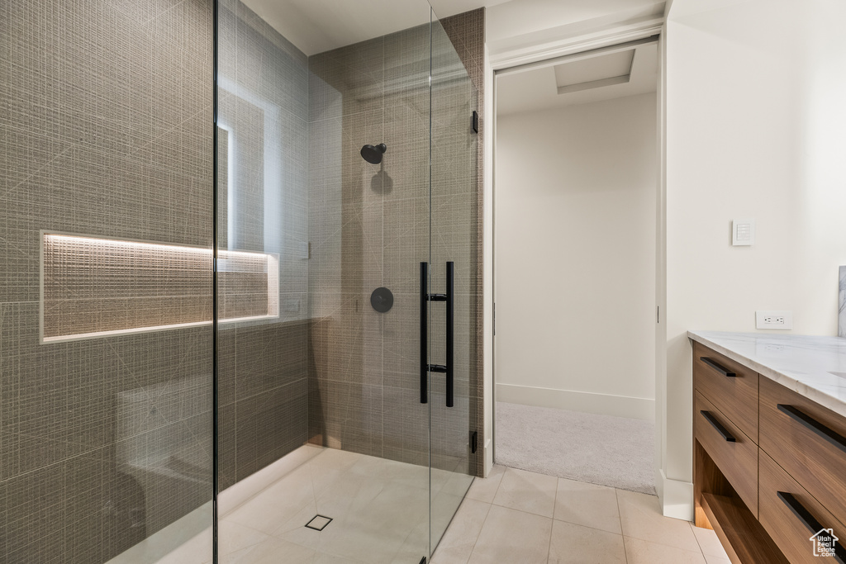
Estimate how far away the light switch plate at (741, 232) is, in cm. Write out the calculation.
Edge pixels: (742, 219), (742, 246)
Real span ~ 12.3 cm
Span in pixels = 246 - 219 = 27 px
Focal length ~ 380 px
Depth = focal length * real span / span in pixels = 380 * 12.3 / 27 = 173.1 cm
